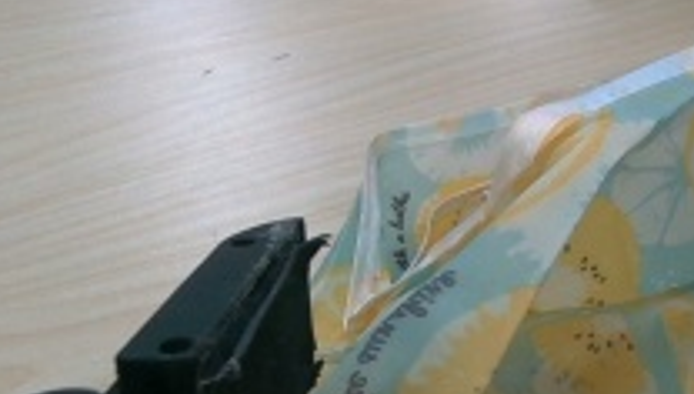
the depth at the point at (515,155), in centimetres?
It's roughly 13.3 centimetres from the lens.
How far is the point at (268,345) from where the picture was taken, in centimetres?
About 8.7 centimetres from the camera.
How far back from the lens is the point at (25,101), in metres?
That's 0.343 metres.
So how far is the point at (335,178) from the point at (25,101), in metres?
Best guess: 0.155 metres.
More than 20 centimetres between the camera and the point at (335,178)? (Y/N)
Y
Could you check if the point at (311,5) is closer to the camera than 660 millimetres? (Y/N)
Y
